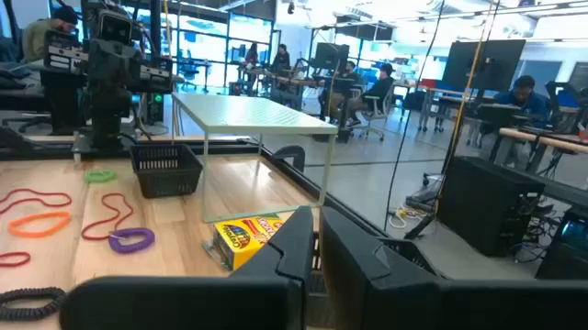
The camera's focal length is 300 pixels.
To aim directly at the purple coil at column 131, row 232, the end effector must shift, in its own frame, down.
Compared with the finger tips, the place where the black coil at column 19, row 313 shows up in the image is lower.
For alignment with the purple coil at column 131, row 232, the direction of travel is left.
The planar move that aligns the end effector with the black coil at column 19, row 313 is 25.6 cm left and 16.2 cm down.
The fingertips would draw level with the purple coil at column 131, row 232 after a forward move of 25.2 cm.
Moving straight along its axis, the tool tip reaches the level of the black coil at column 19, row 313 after 10.9 cm.
